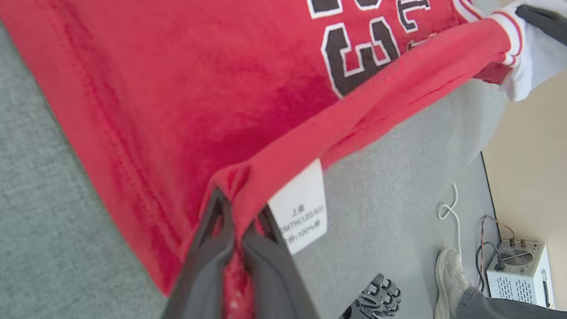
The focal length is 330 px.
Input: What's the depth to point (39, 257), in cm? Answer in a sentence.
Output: I'd say 9.1 cm.
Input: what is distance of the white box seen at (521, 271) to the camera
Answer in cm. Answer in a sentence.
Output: The white box seen at (521, 271) sits about 160.3 cm away.
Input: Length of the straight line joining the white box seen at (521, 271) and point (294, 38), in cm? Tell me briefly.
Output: Roughly 183.9 cm.
